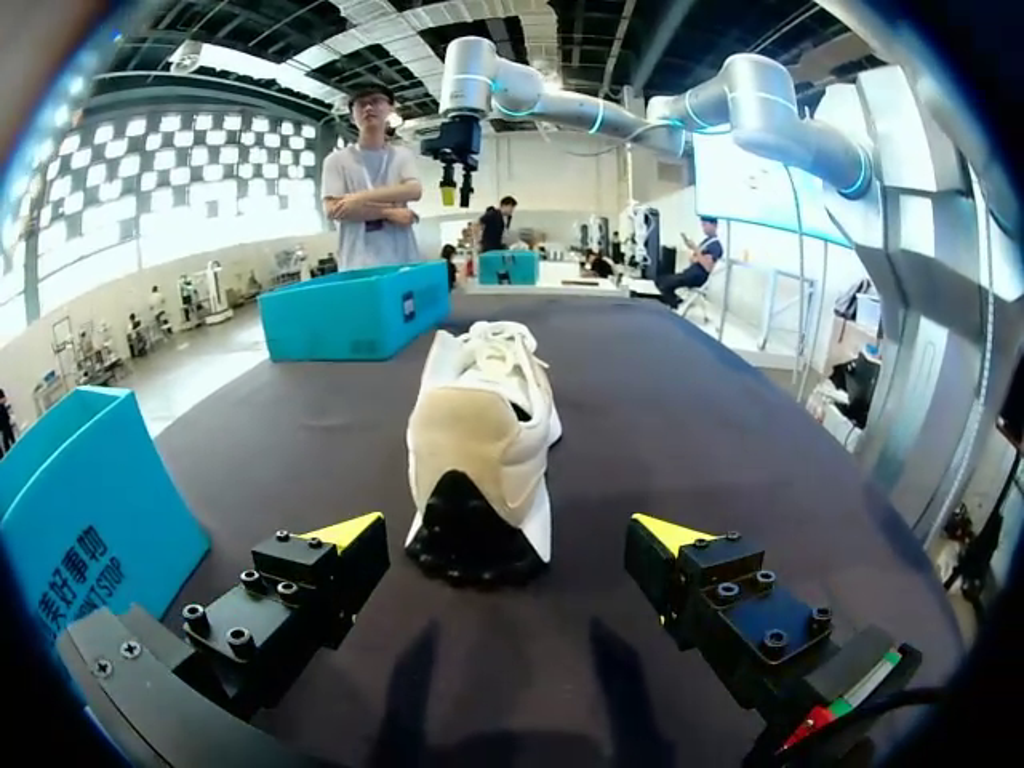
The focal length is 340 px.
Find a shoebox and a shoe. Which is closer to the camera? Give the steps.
Shoebox: pixel (503, 268), depth ~ 162.3 cm
Shoe: pixel (485, 424), depth ~ 15.4 cm
Compare the depths: 15.4 < 162.3
Closer to the camera: shoe
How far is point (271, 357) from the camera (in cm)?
57.1
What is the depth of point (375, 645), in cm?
13.5
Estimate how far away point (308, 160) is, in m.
4.99
